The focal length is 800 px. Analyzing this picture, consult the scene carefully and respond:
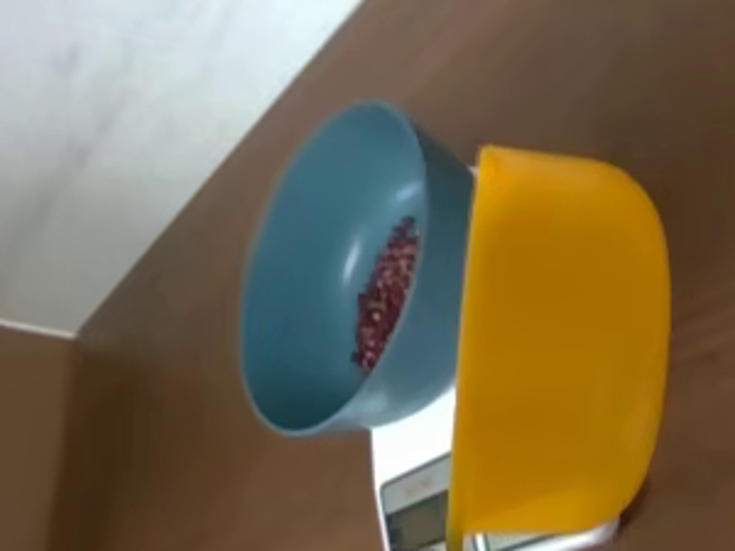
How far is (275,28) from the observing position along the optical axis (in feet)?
2.329

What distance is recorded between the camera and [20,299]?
3.578 ft

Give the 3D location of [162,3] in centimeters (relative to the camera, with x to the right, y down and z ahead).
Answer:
(-16.5, -22.4, 68.8)

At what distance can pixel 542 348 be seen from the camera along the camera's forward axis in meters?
0.098

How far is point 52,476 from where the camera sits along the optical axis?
3.507 ft

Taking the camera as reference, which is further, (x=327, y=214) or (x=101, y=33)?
(x=101, y=33)

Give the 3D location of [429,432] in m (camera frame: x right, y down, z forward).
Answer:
(0.034, 0.083, 0.418)

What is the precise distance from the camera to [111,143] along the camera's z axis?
2.734 ft

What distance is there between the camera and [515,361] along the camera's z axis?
98 mm

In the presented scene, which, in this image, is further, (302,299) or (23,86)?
(23,86)

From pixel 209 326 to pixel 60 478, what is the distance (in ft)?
1.383

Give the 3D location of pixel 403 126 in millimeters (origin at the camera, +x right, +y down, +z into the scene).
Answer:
(18, -71, 383)

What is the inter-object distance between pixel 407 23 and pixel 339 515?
0.361 metres

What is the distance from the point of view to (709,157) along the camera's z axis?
341mm

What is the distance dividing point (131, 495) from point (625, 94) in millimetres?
652

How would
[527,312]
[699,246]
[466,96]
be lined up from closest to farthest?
[527,312], [699,246], [466,96]

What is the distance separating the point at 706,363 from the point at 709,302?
0.026 meters

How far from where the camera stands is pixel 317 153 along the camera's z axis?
44.4 cm

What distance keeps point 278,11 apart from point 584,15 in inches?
12.99

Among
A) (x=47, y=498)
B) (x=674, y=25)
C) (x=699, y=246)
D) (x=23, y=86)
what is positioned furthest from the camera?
(x=47, y=498)

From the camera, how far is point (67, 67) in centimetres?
74.7

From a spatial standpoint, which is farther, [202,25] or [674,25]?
[202,25]

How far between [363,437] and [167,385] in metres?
0.366
